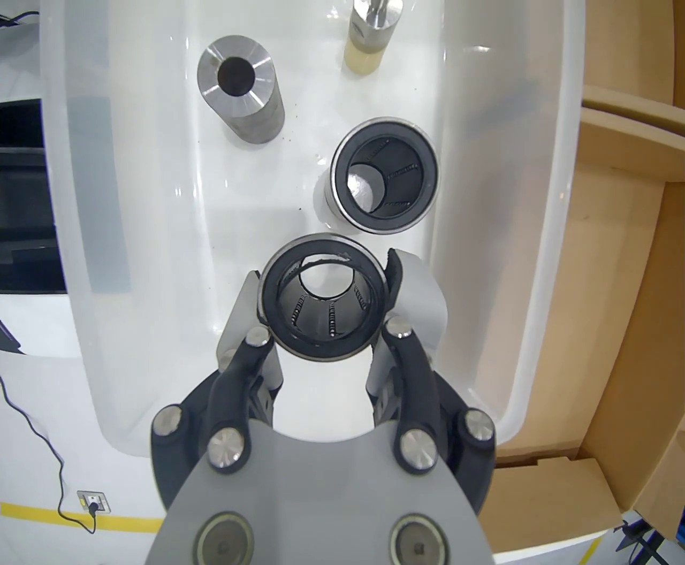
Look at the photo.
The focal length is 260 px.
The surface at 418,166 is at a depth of 12 centimeters.
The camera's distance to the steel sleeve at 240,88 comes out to 13 centimeters.
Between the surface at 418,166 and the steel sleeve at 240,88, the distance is 10 centimeters.
